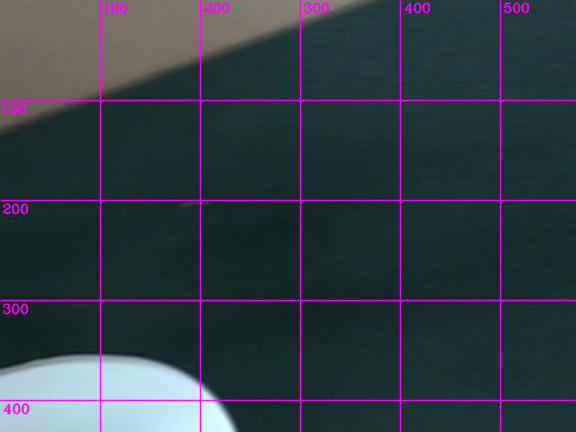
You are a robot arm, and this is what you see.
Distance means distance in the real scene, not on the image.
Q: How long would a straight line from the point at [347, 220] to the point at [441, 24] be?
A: Best guess: 0.047 m.
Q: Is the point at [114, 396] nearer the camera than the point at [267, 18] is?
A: Yes
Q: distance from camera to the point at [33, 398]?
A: Close to 0.130 m.
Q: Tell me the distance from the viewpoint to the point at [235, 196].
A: Close to 0.196 m.
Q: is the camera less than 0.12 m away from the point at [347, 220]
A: No
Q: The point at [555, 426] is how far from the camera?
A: Somewhere near 0.236 m.
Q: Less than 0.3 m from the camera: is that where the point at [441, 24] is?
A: Yes
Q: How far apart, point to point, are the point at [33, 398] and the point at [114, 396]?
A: 0.014 m or so.
